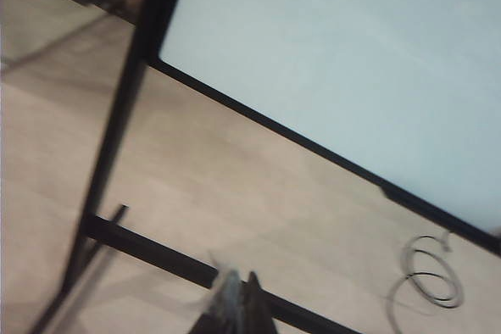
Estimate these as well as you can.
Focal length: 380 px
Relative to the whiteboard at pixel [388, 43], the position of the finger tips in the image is lower.
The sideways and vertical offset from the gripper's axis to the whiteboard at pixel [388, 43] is 5.7 inches to the right and 2.3 inches down.
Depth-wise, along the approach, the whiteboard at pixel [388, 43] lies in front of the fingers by 16.4 inches.
